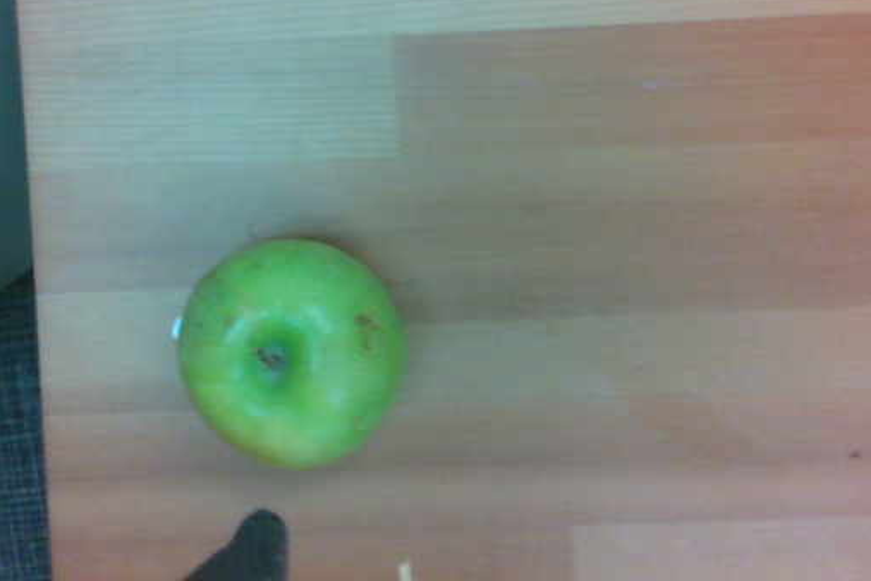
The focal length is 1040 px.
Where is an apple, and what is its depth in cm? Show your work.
Location: (292, 349)
Endpoints: (212, 270), (372, 429)
Apparent size = sqrt((372 - 212)^2 + (429 - 270)^2) = 226 px
True size ≈ 6.7 cm
Distance from the camera = focal length * true size / apparent size = 1040 * 6.7 / 226 = 30.8 cm
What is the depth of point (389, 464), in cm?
36.3
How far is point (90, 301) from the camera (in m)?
0.365
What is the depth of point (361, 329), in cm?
30.9
